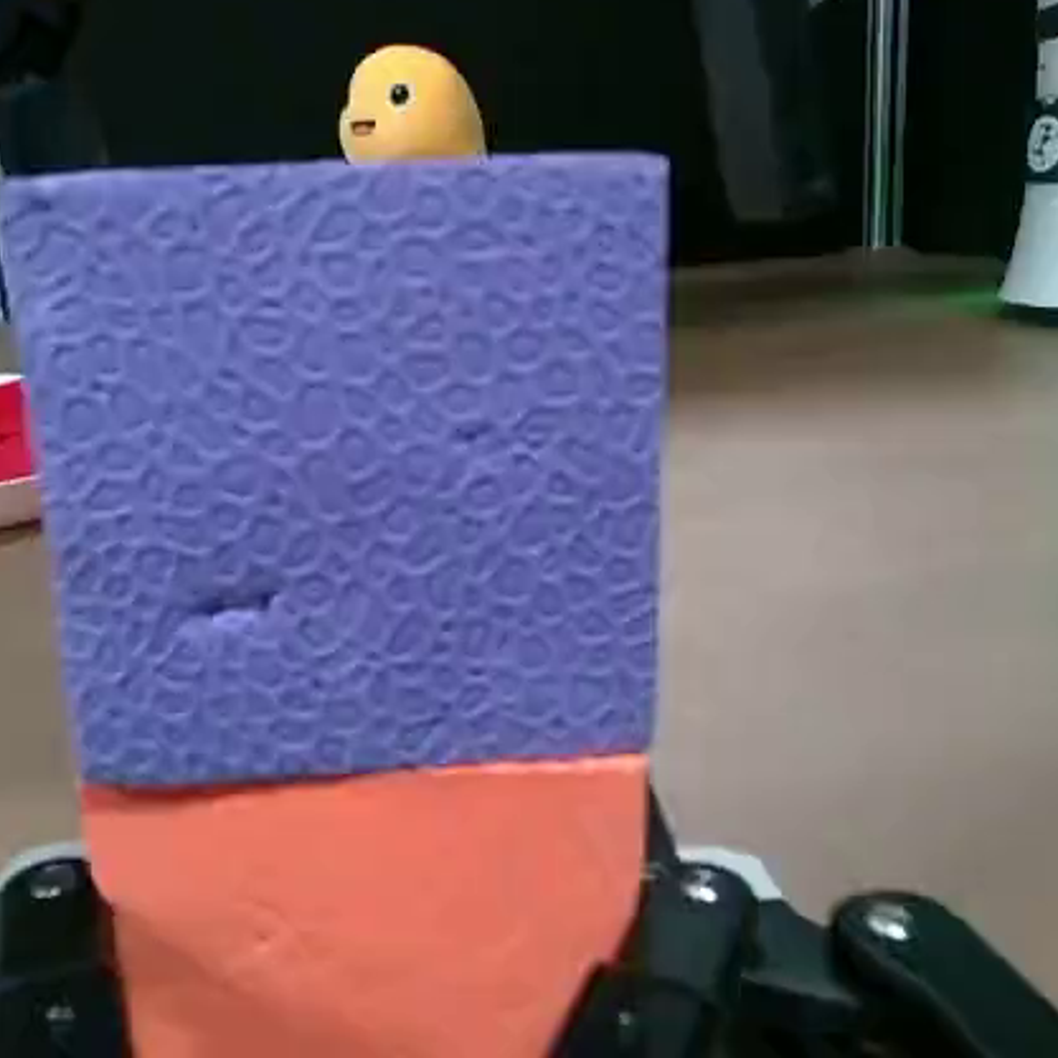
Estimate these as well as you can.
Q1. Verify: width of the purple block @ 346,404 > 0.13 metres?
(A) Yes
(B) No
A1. (B) No

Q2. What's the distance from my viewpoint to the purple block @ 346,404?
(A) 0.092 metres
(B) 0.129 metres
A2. (A) 0.092 metres

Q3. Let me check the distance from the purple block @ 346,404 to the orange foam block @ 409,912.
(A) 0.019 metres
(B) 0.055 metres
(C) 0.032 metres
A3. (B) 0.055 metres

